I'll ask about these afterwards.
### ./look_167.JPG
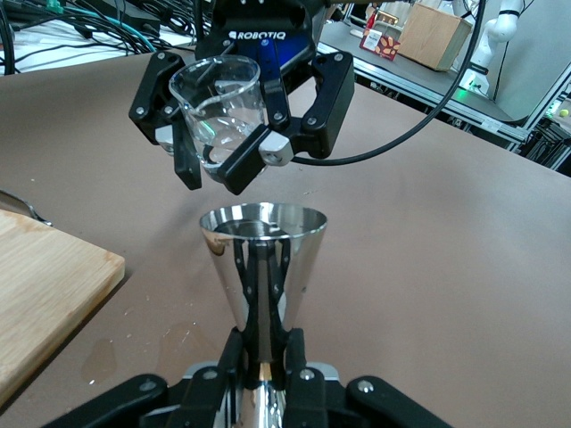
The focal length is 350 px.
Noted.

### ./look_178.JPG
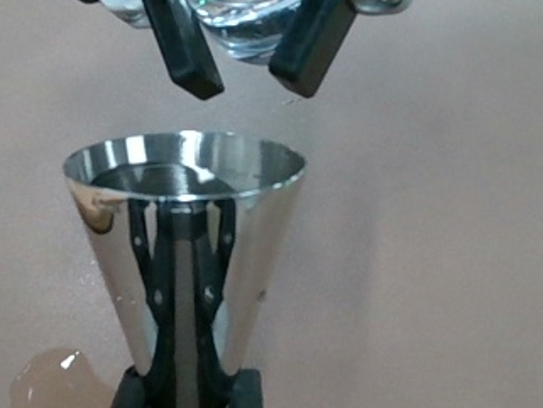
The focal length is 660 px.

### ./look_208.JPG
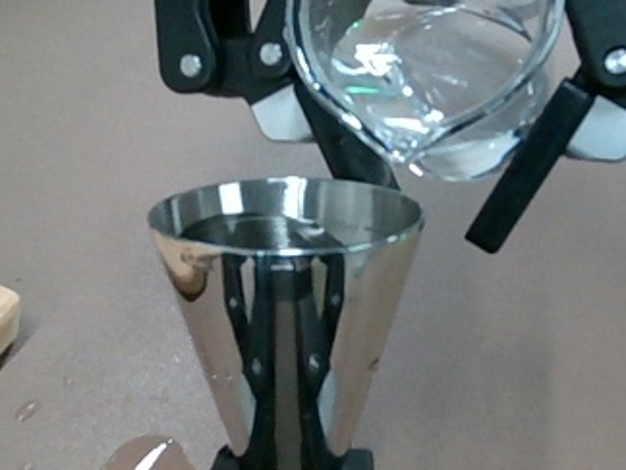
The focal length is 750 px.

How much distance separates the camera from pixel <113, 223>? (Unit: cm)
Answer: Its depth is about 31.0 cm.
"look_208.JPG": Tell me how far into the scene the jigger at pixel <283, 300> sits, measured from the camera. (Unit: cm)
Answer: About 11.9 cm.
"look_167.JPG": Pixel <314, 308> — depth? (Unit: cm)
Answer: Around 29.0 cm.
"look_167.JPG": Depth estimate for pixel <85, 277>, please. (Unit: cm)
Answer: Looks like 22.0 cm.
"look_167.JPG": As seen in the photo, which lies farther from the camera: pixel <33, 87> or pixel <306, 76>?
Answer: Pixel <33, 87> lies farther out.
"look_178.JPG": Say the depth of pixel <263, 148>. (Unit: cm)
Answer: Estimated at 13.9 cm.
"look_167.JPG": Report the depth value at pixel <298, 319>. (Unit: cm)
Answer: 27.5 cm or so.
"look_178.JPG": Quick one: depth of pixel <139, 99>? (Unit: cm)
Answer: I'd say 37.2 cm.
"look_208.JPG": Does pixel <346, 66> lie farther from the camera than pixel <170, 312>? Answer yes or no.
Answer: No.
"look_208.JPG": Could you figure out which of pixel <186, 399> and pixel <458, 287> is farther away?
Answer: It's pixel <458, 287>.
